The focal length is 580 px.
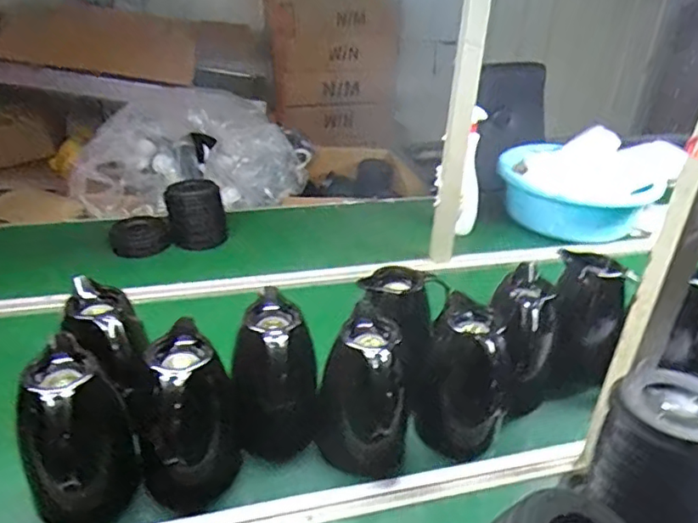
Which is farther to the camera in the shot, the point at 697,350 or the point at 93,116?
the point at 93,116

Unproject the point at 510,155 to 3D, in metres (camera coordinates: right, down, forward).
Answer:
(0.419, -0.274, 1.507)

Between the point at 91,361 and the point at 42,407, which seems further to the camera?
the point at 91,361

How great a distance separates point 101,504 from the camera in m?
0.76

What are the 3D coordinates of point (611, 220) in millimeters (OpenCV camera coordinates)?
(649, -102, 1437)

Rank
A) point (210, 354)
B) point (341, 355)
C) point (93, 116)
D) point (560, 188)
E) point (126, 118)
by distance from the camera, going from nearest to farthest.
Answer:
1. point (210, 354)
2. point (341, 355)
3. point (560, 188)
4. point (126, 118)
5. point (93, 116)

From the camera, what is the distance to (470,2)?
3.367ft

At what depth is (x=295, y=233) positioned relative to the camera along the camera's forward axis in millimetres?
1494

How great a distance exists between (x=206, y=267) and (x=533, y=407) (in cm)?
80.9

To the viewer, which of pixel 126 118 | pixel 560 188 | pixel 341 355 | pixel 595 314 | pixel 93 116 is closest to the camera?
pixel 341 355

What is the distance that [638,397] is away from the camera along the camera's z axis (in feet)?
1.93

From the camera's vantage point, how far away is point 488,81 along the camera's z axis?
1998mm

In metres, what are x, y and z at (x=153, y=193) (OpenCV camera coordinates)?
(-0.670, -0.234, 1.992)

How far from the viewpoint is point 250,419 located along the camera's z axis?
0.77m

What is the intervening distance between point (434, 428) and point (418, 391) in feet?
0.18

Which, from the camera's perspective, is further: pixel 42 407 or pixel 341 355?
pixel 341 355

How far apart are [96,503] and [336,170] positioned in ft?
5.28

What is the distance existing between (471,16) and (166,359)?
77.3 cm

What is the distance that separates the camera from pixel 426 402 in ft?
2.70

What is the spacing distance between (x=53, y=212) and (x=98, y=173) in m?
0.30

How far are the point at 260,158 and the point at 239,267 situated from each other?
1.788 feet

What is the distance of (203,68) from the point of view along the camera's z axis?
8.437 feet

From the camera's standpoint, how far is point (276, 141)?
1.86m
